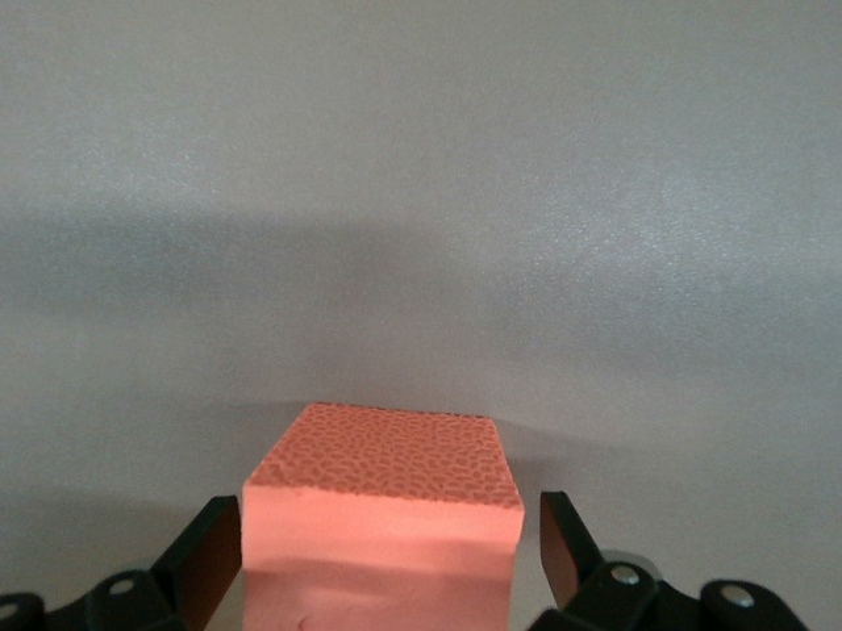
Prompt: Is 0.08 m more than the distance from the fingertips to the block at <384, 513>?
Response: Yes.

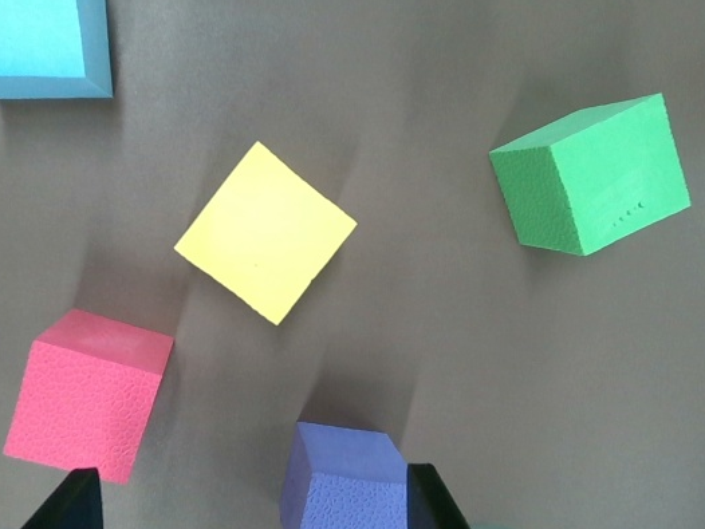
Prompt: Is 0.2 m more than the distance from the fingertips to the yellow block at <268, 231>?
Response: Yes.

